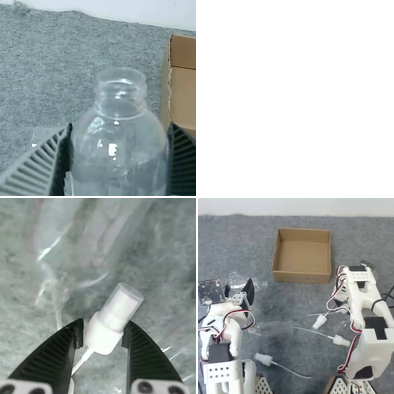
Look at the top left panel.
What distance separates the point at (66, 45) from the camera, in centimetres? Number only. 42.8
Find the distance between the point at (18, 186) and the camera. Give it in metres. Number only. 0.089
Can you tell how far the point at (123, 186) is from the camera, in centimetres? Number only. 10.8
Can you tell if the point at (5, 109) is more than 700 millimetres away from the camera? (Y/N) N
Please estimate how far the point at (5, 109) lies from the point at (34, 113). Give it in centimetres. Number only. 3.5
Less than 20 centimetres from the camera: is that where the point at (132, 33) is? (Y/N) N
